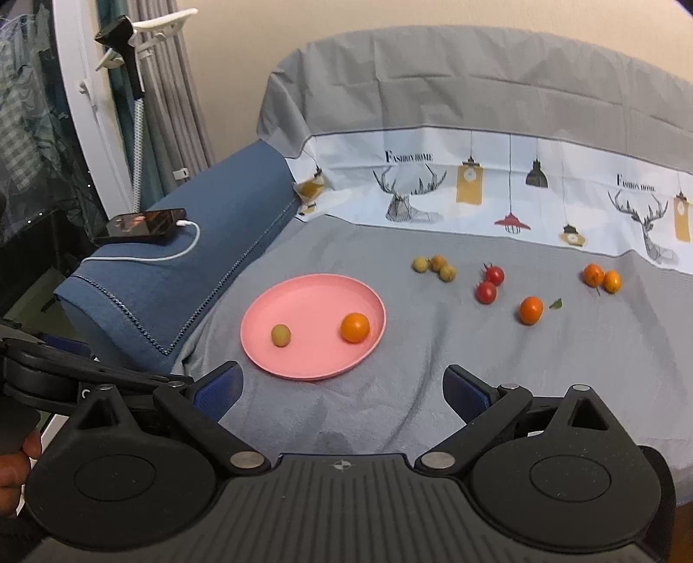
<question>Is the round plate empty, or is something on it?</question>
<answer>It is not empty; two small round fruits are on it.</answer>
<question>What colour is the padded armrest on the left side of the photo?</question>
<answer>Blue</answer>
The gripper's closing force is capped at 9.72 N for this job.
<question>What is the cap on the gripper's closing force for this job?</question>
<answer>The gripper's closing force is capped at 9.72 N.</answer>
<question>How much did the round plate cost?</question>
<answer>The photo can't tell us what the plate cost.</answer>
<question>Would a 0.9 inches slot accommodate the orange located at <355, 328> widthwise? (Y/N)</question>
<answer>N</answer>
